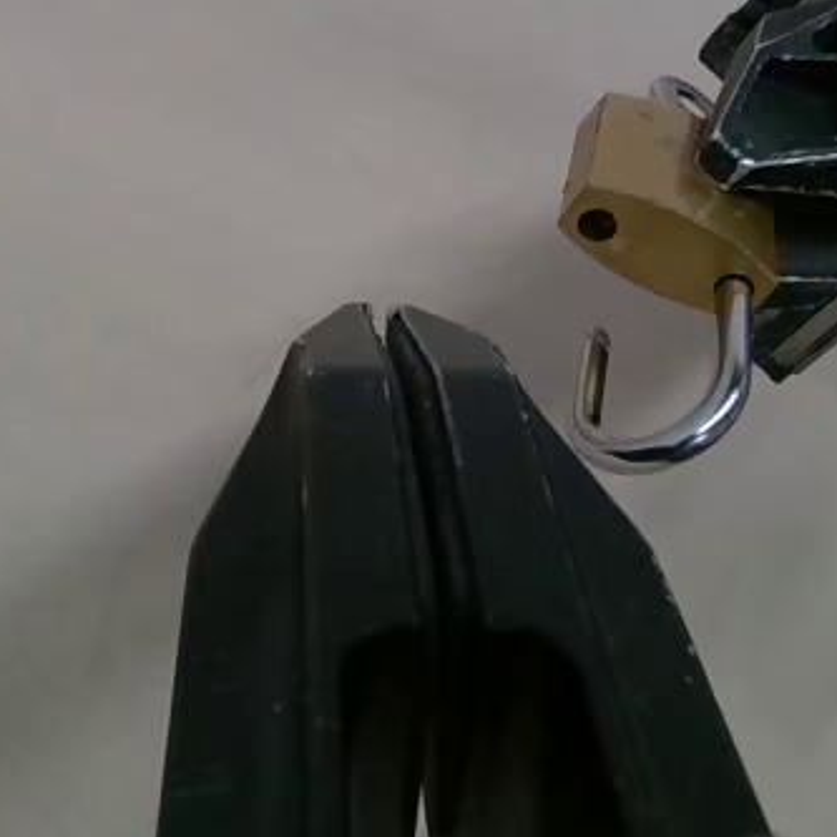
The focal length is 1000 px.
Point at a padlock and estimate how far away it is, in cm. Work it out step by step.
Position in the image: (657, 204)
Edges: (579, 132), (767, 291)
Size in the image = √((767 - 579)² + (291 - 132)²) = 246 px
Physical size ≈ 2.9 cm
Depth = focal length · physical size / size in the image = 1000 · 2.9 / 246 = 11.8 cm
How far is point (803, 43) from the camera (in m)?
0.123
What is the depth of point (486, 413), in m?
0.072
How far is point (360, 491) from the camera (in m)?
0.066
